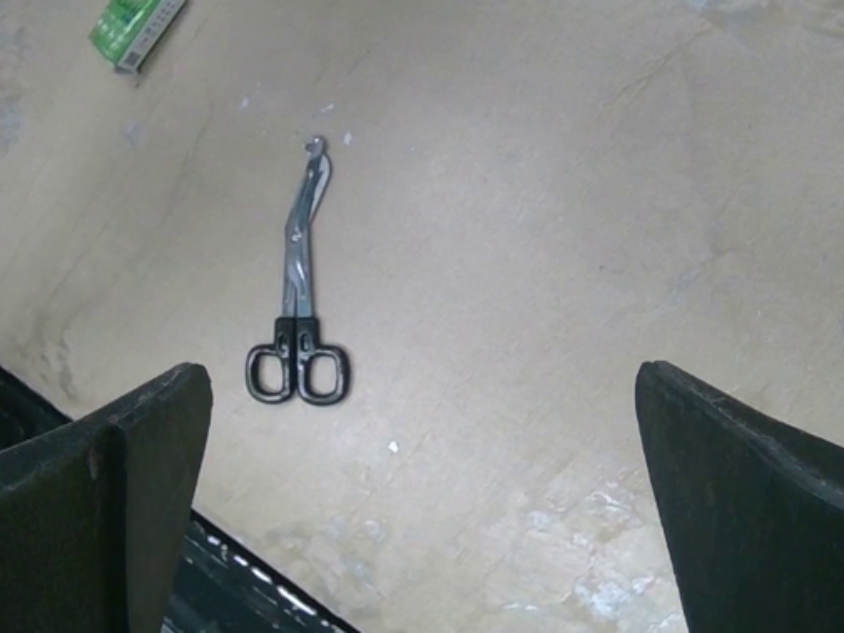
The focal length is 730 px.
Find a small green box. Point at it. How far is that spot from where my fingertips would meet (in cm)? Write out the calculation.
Where the fingertips would meet: pixel (421, 375), depth ≈ 15.0 cm
Small green box: pixel (142, 9), depth ≈ 42.0 cm
Ahead = object depth - fingertip depth = 42.0 - 15.0 = 27.0 cm
Right of the fingertips ≈ -16.6 cm
Down from the fingertips ≈ -18.5 cm
Straight-line distance = sqrt(ahead^2 + right^2 + down^2) = sqrt(27.0^2 + (-16.6)^2 + (-18.5)^2) = 36.7 cm
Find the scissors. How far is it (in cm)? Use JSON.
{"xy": [294, 348], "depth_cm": 39.6}
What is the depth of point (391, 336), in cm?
37.9
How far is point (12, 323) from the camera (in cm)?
48.0
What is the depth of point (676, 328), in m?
0.328
